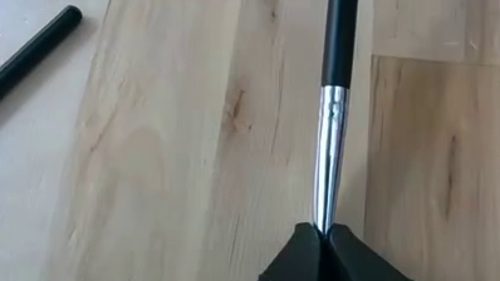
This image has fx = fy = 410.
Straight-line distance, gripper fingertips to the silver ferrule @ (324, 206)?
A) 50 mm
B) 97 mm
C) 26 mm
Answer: C) 26 mm
